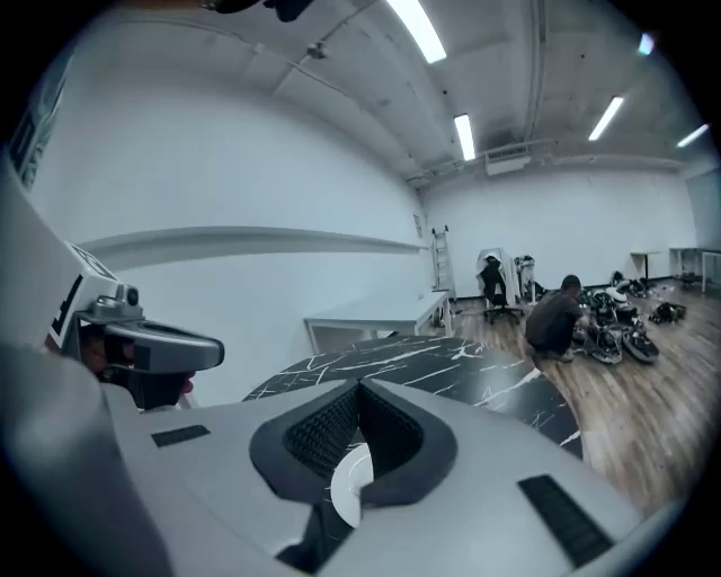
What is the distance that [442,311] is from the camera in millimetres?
2487

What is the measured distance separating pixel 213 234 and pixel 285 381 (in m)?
1.079

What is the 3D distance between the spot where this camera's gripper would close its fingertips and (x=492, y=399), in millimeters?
354

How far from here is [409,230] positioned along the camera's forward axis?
3092 mm

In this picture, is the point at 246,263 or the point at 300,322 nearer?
the point at 246,263

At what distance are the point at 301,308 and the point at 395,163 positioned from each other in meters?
3.110

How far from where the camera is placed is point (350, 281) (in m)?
1.912

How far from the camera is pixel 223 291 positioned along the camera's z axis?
3.075 ft

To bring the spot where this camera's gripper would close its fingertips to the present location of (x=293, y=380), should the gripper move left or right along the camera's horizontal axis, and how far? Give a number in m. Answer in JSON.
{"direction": "left", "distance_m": 0.212}

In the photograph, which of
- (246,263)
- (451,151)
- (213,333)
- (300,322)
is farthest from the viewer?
(451,151)

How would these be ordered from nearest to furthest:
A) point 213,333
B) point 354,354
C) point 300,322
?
point 354,354 < point 213,333 < point 300,322

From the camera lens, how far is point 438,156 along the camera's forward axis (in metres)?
2.728

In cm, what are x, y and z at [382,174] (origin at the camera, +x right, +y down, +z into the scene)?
(34.0, -197.8, 252.8)

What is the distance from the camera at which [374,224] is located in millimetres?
2151

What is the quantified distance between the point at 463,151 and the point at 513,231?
203.6cm

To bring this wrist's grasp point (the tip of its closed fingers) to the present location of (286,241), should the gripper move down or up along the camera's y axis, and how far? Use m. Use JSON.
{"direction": "up", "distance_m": 0.470}

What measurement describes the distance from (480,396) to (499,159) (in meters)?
4.250

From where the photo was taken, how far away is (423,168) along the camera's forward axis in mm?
3039

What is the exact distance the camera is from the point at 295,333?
133.3 cm

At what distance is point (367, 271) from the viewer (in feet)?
7.115

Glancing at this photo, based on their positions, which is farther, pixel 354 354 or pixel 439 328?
pixel 439 328

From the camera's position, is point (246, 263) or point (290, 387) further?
point (246, 263)

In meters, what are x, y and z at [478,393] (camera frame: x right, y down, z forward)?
(0.249, 0.221, 0.290)

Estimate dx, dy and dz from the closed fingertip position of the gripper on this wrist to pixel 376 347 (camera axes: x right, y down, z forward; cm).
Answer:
(6.4, 17.1, 54.5)

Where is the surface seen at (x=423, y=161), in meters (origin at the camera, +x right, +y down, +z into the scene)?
(1.267, -2.706, 2.934)

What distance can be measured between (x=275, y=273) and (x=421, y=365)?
1.213 metres

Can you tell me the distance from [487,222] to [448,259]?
1.248 metres
